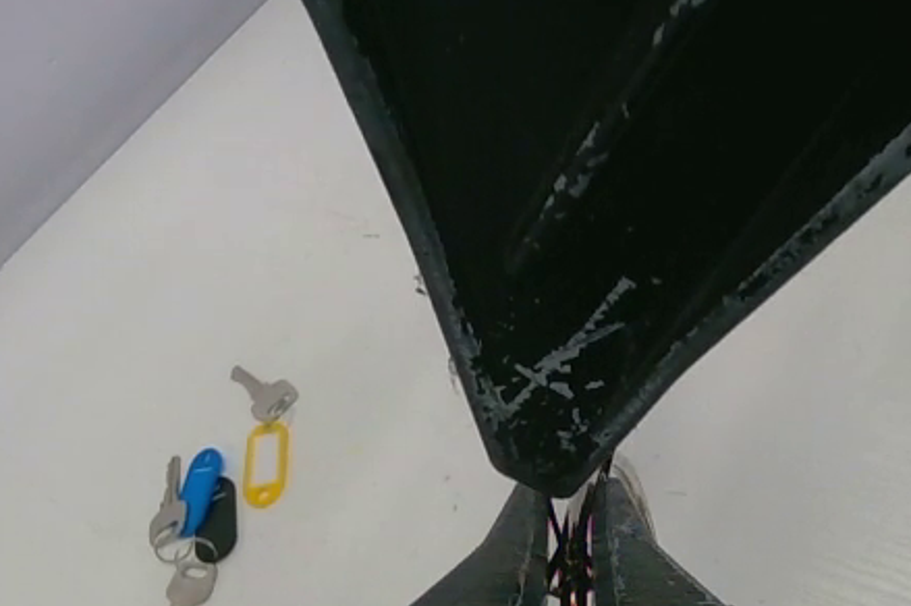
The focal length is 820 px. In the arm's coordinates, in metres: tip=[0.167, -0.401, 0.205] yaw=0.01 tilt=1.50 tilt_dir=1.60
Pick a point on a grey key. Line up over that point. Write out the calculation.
Grey key: at (167, 524)
Going straight down, the gripper lands at: (580, 495)
Gap right in the image ≈ -0.260 m
Gap up in the image ≈ 0.109 m (measured in the arm's xy plane; from this camera angle, the point appears below the landing spot)
Image right, in the arm's axes = (cos(yaw), sin(yaw)) = (cos(0.01), sin(0.01)) = (1.000, 0.010)
Image up, in the arm's axes = (-sin(yaw), cos(yaw)) = (-0.010, 1.000)
Move = gap right × image right + gap up × image up = -0.260 × (1.000, 0.010) + 0.109 × (-0.010, 1.000) = (-0.261, 0.106) m
New position = tip + move = (0.167, -0.401) + (-0.261, 0.106) = (-0.094, -0.295) m
Length of the move = √((-0.261)² + 0.106²) = 0.282 m
Lined up before the move (within 0.02 m)? 0.282 ≥ 0.02, so no
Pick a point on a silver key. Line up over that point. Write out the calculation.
Silver key: at (272, 397)
Going straight down, the gripper lands at: (580, 495)
Gap right in the image ≈ -0.216 m
Gap up in the image ≈ 0.178 m
Image right, in the arm's axes = (cos(yaw), sin(yaw)) = (cos(0.01), sin(0.01)) = (1.000, 0.010)
Image up, in the arm's axes = (-sin(yaw), cos(yaw)) = (-0.010, 1.000)
Move = gap right × image right + gap up × image up = -0.216 × (1.000, 0.010) + 0.178 × (-0.010, 1.000) = (-0.218, 0.176) m
New position = tip + move = (0.167, -0.401) + (-0.218, 0.176) = (-0.051, -0.225) m
Length of the move = √((-0.218)² + 0.176²) = 0.280 m
Lined up before the move (within 0.02 m)? 0.280 ≥ 0.02, so no
